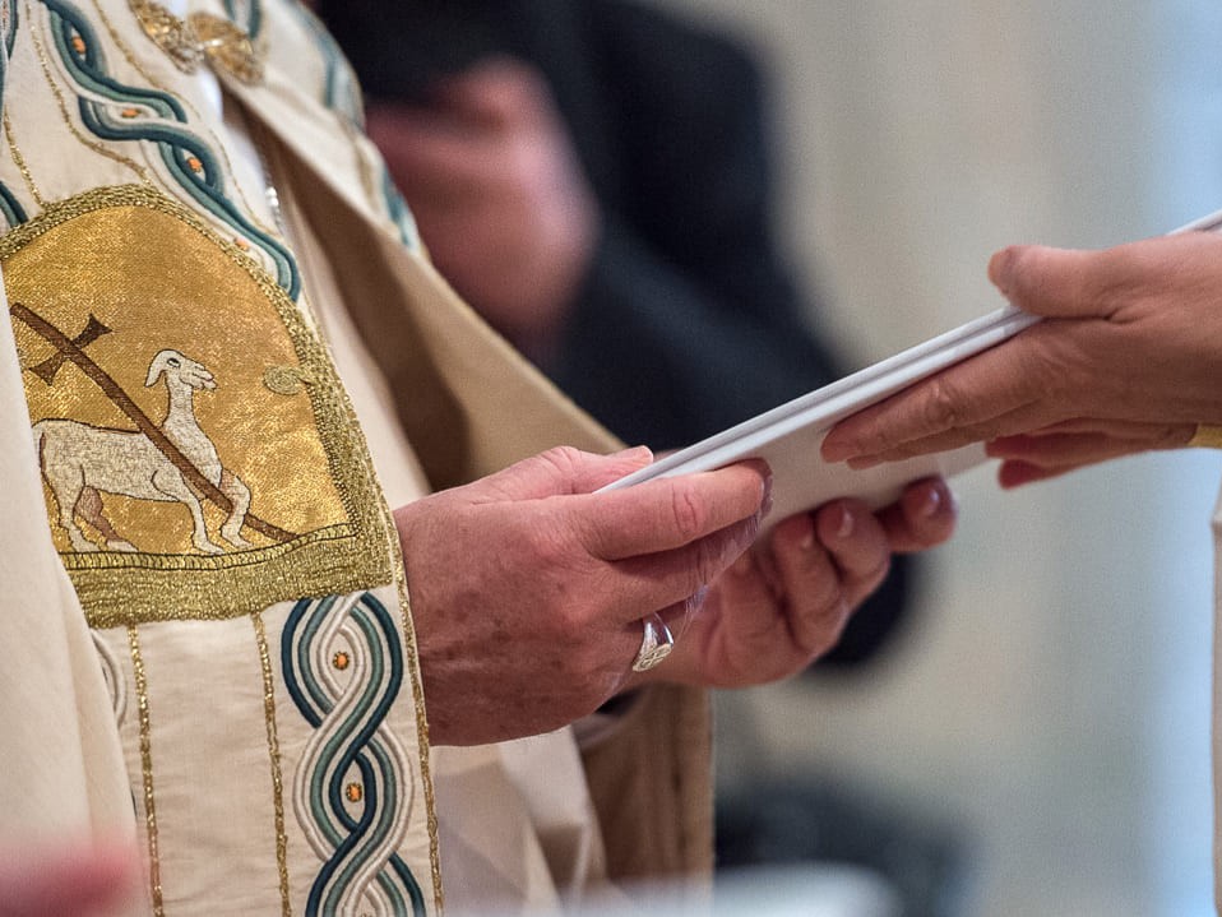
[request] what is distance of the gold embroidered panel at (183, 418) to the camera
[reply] 27.5 in.
